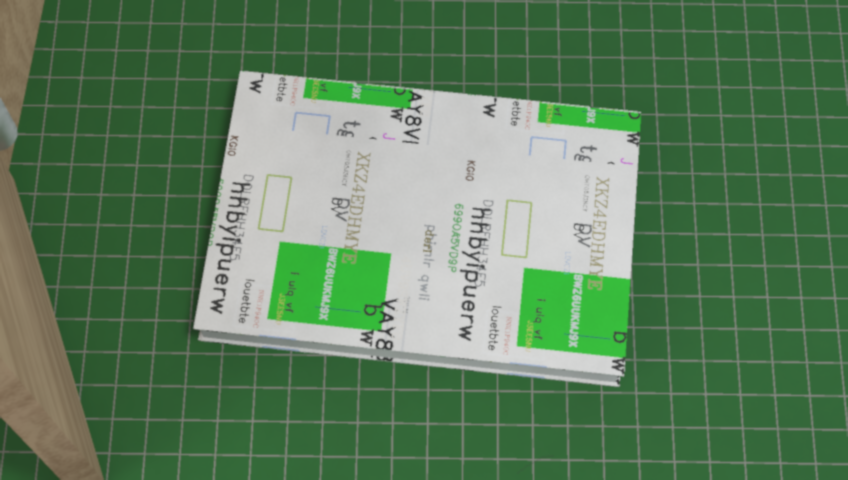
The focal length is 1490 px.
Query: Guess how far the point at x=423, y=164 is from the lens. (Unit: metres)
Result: 0.691
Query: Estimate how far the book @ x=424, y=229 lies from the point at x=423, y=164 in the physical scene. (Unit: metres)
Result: 0.033
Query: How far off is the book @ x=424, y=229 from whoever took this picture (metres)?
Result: 0.678
